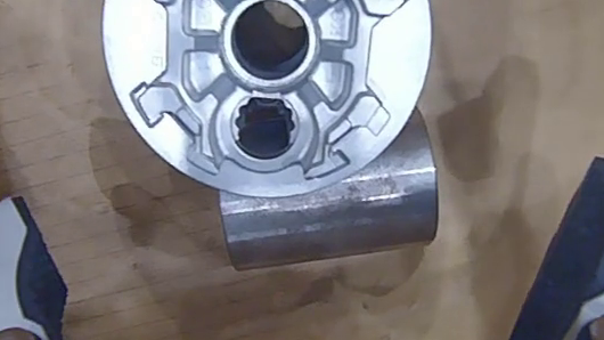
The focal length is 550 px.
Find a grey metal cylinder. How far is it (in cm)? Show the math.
Location: (380, 208)
Edges: (221, 212), (437, 173)
Apparent size = √((437 − 221)² + (212 − 173)²) = 219 px
True size ≈ 4.9 cm
Depth = focal length × true size / apparent size = 550 × 4.9 / 219 = 12.3 cm
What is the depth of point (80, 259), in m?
0.162
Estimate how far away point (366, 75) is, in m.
0.100
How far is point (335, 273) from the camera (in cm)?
16.8
